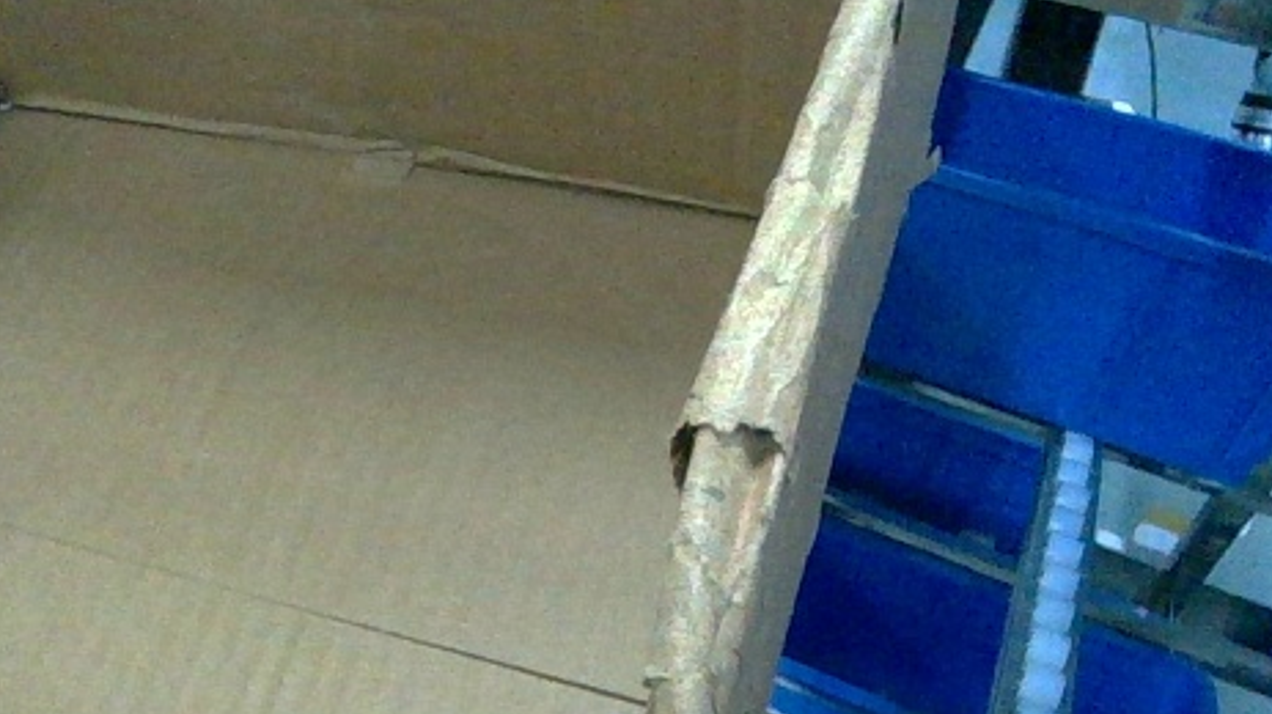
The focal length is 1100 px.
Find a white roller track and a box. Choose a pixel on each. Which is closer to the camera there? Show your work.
White roller track: pixel (1039, 613), depth ≈ 70.1 cm
Box: pixel (160, 638), depth ≈ 27.9 cm
Depths: 27.9 < 70.1
Closer: box
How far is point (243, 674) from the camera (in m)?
0.27
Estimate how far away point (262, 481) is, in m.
0.30
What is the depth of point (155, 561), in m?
0.29
